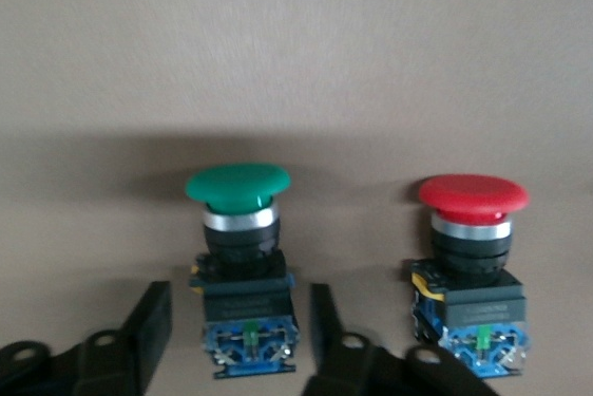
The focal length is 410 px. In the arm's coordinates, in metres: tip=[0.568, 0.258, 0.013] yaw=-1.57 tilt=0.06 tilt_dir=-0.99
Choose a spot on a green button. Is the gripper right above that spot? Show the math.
Green button: pixel (238, 266)
Going straight down, the gripper lands at: (242, 305)
Error right in the image ≈ -0.001 m
Error up in the image ≈ 0.018 m
Image right, in the arm's axes = (cos(yaw), sin(yaw)) = (cos(-1.57), sin(-1.57)) = (0.001, -1.000)
Image up, in the arm's axes = (-sin(yaw), cos(yaw)) = (1.000, 0.001)
Move = error right × image right + error up × image up = -0.001 × (0.001, -1.000) + 0.018 × (1.000, 0.001) = (0.018, 0.001) m
Goal = tip + move = (0.568, 0.258) + (0.018, 0.001) = (0.586, 0.259) m
Length of the move = √(0.018² + 0.001²) = 0.018 m
Lined up (within 0.02 m)? 0.018 < 0.02, so yes
